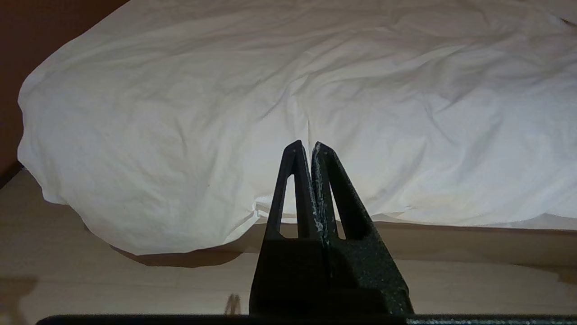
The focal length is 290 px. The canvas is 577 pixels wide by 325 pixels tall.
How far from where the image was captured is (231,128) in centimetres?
52.3

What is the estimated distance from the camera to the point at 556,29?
0.774m

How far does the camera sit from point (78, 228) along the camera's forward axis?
3.349ft

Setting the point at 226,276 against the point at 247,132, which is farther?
the point at 226,276

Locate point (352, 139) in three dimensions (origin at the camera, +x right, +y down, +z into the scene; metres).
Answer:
(0.111, -0.043, 0.511)

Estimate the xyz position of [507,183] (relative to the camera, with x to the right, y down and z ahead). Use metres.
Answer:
(0.354, 0.031, 0.467)

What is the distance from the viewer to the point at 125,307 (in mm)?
828

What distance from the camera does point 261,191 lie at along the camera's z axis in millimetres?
534

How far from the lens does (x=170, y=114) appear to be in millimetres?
557

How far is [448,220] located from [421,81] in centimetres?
27.0

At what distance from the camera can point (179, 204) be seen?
0.583m

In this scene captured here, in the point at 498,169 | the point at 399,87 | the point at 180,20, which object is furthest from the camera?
the point at 180,20

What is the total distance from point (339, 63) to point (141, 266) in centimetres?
83.3

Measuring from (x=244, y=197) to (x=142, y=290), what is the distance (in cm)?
57.0

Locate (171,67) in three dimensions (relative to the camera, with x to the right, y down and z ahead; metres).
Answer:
(-0.246, -0.204, 0.614)

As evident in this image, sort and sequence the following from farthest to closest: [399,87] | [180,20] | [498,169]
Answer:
[180,20], [399,87], [498,169]

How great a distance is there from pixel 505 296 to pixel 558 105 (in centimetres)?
60.0

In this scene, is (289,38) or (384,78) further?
(289,38)

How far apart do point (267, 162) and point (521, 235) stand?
764mm

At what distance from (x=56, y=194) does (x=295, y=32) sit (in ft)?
2.252

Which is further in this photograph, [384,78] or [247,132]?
[384,78]

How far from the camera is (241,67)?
59.7 cm

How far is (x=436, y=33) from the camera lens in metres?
0.782
